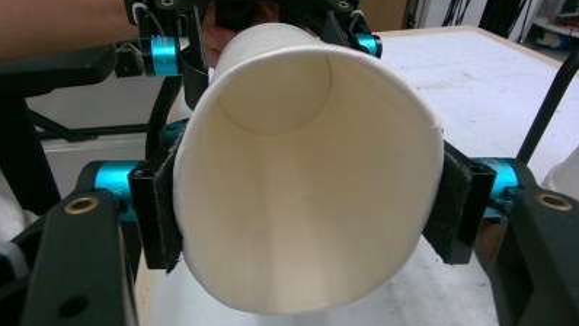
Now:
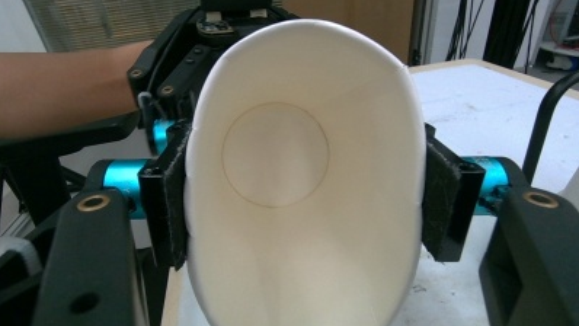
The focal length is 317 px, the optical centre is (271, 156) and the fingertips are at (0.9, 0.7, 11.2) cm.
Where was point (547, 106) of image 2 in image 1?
[559, 84]
